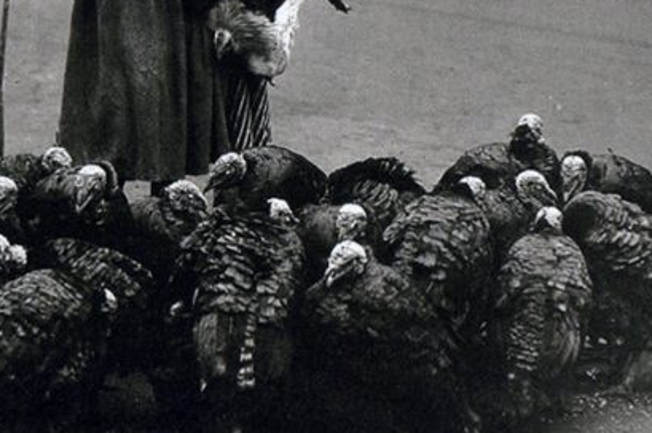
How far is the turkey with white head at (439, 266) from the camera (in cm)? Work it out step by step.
Edges: (464, 177), (464, 338)
Actual size ≈ 40.3 cm
Size in the image = 338 - 177 = 161 px
Focal length ≈ 1780 px
Distance from the camera = focal length × actual size / size in the image = 1780 × 40.3 / 161 = 445.6 cm
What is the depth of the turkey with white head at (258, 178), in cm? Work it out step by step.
Edges: (207, 176), (326, 181)
Actual size ≈ 33.0 cm
Size in the image = √((326 - 207)² + (181 - 176)²) = 119 px
Distance from the camera = focal length × actual size / size in the image = 1780 × 33.0 / 119 = 493.6 cm
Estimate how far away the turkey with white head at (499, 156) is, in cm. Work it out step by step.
Edges: (439, 178), (560, 182)
Actual size ≈ 36.2 cm
Size in the image = √((560 - 439)² + (182 - 178)²) = 121 px
Distance from the camera = focal length × actual size / size in the image = 1780 × 36.2 / 121 = 532.5 cm
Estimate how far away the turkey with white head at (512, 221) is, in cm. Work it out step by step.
Edges: (478, 177), (502, 260)
Actual size ≈ 23.7 cm
Size in the image = √((502 - 478)² + (260 - 177)²) = 86 px
Distance from the camera = focal length × actual size / size in the image = 1780 × 23.7 / 86 = 490.5 cm
